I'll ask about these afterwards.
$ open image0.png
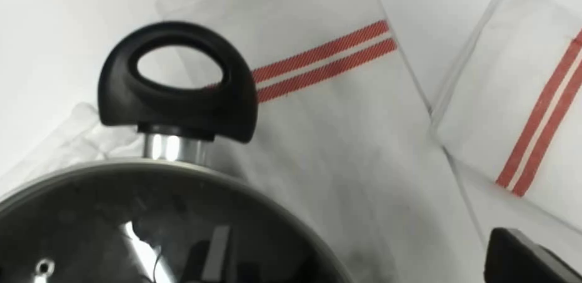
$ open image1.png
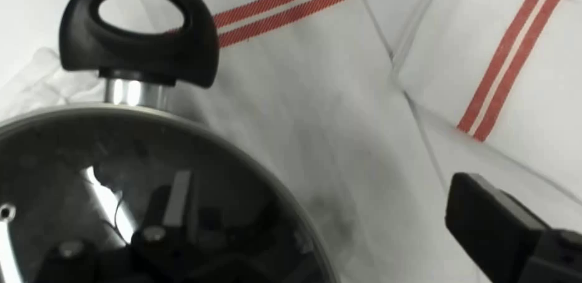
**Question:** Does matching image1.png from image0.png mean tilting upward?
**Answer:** no

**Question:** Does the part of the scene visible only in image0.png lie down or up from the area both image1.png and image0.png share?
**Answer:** up

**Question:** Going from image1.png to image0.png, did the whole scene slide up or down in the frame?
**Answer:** down

